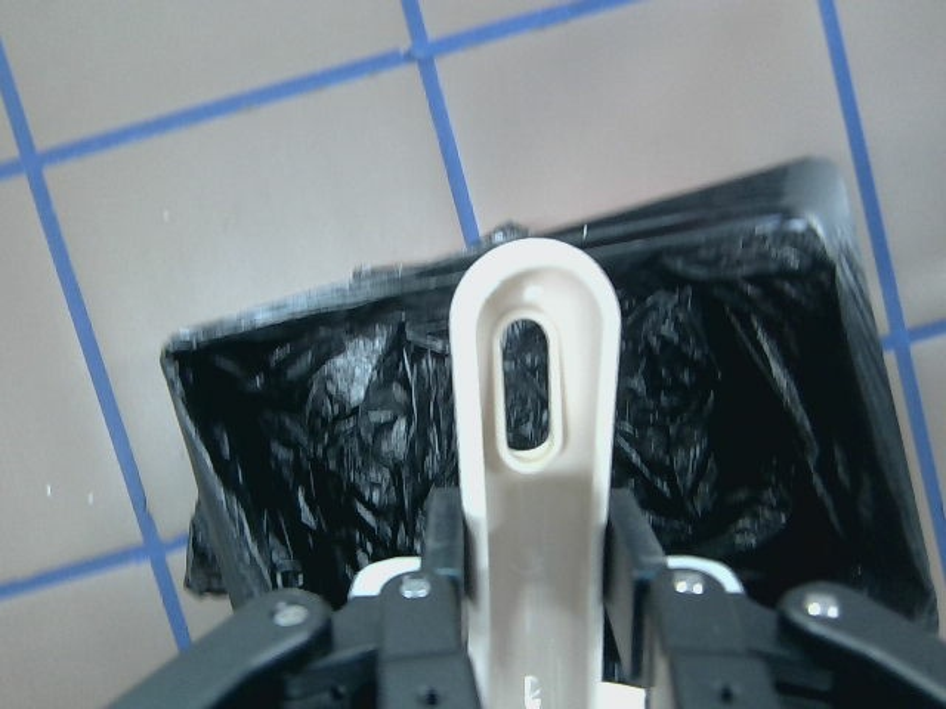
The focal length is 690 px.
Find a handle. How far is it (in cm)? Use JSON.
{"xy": [534, 502], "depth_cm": 15.4}
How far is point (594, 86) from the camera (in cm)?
40.8
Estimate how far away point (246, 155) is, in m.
0.41
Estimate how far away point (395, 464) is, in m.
0.40
